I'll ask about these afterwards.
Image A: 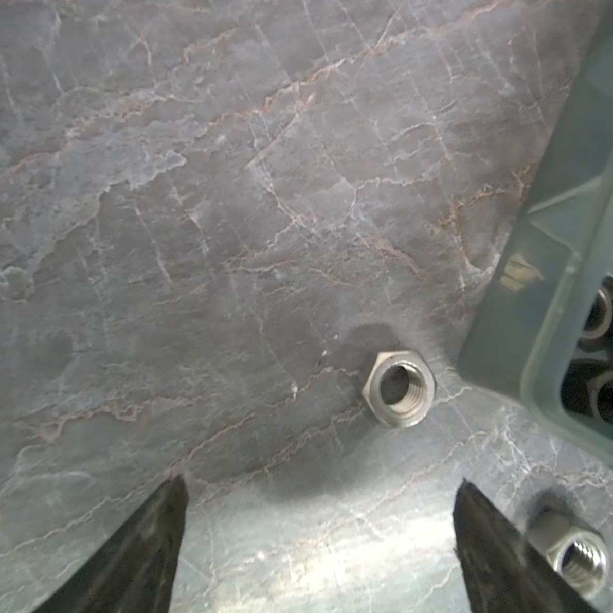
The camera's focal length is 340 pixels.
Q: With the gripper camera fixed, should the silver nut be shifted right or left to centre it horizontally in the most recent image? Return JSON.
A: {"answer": "left"}
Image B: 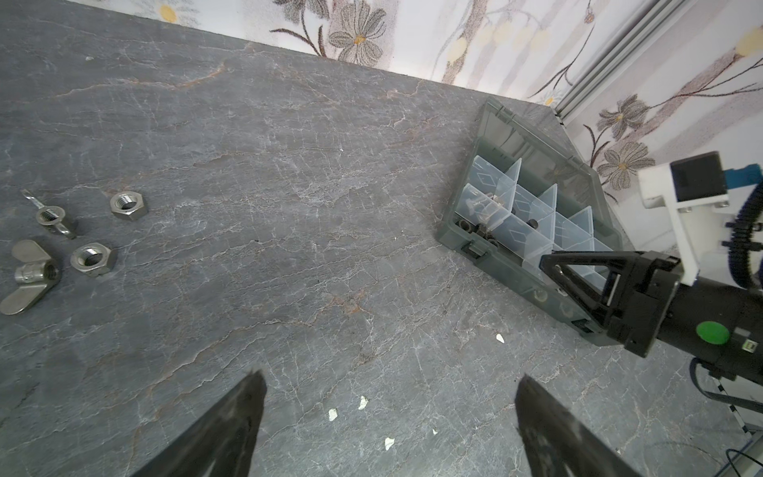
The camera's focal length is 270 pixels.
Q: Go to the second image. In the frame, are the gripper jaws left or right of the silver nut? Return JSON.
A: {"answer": "right"}
